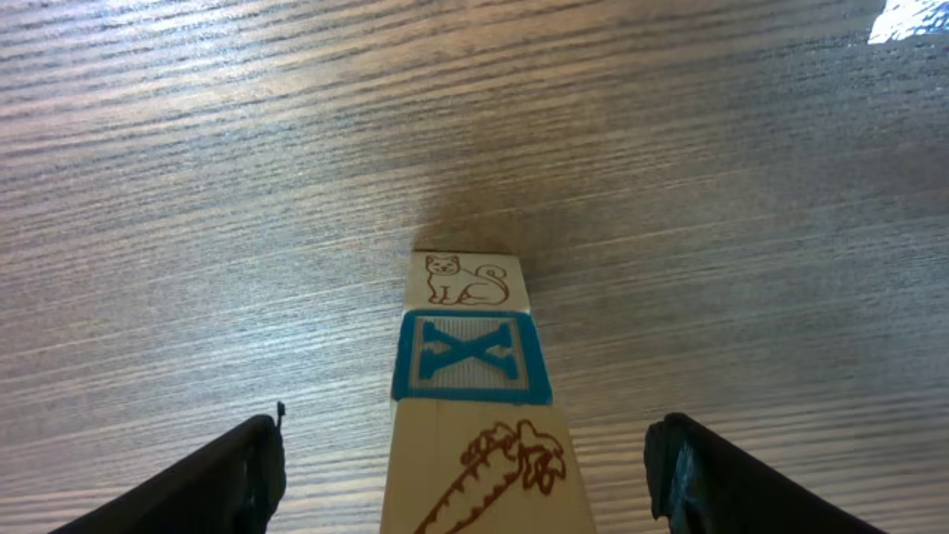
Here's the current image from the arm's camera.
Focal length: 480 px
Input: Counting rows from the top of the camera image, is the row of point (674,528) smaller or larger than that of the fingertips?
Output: larger
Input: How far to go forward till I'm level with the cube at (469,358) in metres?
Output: approx. 0.013 m
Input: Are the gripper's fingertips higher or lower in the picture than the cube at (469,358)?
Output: lower
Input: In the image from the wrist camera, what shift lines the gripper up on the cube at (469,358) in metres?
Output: 0.000 m left, 0.010 m up
